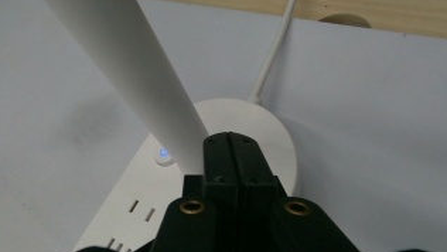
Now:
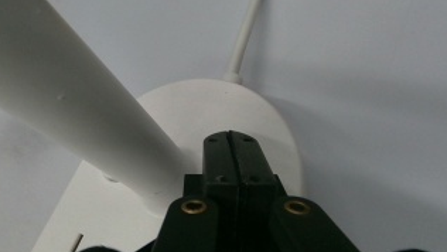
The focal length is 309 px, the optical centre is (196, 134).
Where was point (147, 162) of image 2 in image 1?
[197, 150]
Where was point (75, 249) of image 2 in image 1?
[132, 210]
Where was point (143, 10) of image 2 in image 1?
[186, 37]
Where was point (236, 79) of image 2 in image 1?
[257, 101]
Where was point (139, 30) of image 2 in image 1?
[182, 53]
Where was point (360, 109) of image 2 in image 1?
[347, 132]
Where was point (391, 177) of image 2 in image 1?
[363, 183]
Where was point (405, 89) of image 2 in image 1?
[382, 121]
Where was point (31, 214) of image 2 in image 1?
[89, 188]
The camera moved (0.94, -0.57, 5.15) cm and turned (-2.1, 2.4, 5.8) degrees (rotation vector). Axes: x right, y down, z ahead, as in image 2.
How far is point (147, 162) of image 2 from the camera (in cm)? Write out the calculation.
In image 1: (197, 150)
Lens distortion: small
Corrected for the turn = (197, 150) rotated by (2.1, -2.4, -5.8) degrees = (185, 139)
Shift in x = 185 − 147 = 38 px
Pixels from centre = 185 − 196 = -11 px
Depth = (focal length × move right − pixels from centre × move ahead) ÷ shift = (309 × 0.94 − (-11) × 5.15) ÷ 38 = (290.46 − (-56.65)) ÷ 38 = 347.11 ÷ 38 = 9.1 cm
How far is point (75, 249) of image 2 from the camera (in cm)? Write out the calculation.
In image 1: (132, 210)
Lens distortion: small
Corrected for the turn = (132, 210) rotated by (2.1, -2.4, -5.8) degrees = (126, 205)
Shift in x = 126 − 75 = 51 px
Pixels from centre = 126 − 196 = -70 px
Depth = (focal length × move right − pixels from centre × move ahead) ÷ shift = (309 × 0.94 − (-70) × 5.15) ÷ 51 = (290.46 − (-360.5)) ÷ 51 = 650.96 ÷ 51 = 12.8 cm
